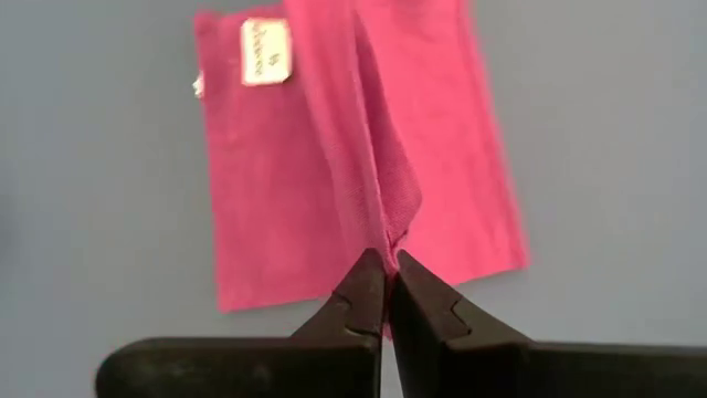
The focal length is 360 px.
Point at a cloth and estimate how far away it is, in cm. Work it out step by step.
Location: (307, 182)
Edge pixels: (208, 161), (495, 126)
Size in pixels = √((495 - 208)² + (161 - 126)²) = 289 px
Actual size ≈ 21.7 cm
Distance from the camera = focal length × actual size / size in pixels = 360 × 21.7 / 289 = 27.0 cm
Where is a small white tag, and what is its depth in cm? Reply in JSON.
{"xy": [266, 45], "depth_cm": 27.7}
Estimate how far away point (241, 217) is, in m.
0.260
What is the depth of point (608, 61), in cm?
28.3
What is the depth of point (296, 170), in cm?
26.5
